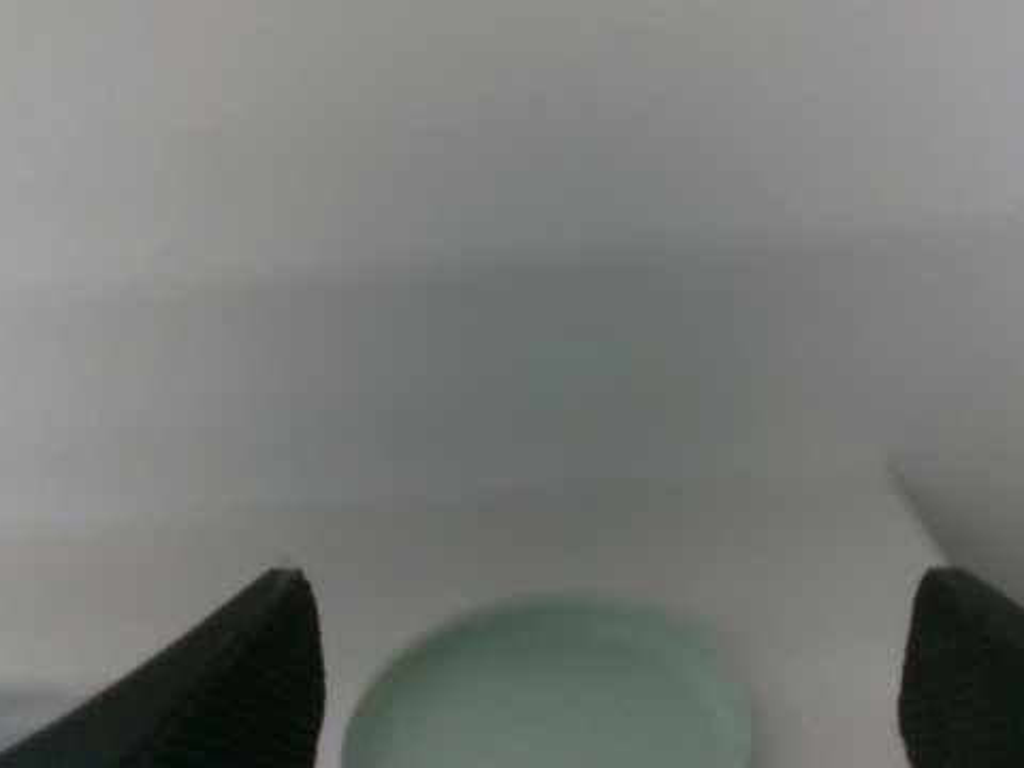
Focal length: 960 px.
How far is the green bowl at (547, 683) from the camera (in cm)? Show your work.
True size ≈ 19.3 cm
Opposite edges: (374, 682), (743, 682)
Size in the image = 743 - 374 = 369 px
Distance = focal length · true size / size in the image = 960 · 19.3 / 369 = 50.2 cm
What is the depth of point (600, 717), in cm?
47.9
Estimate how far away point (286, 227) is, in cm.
60.9
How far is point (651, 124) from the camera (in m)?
0.58
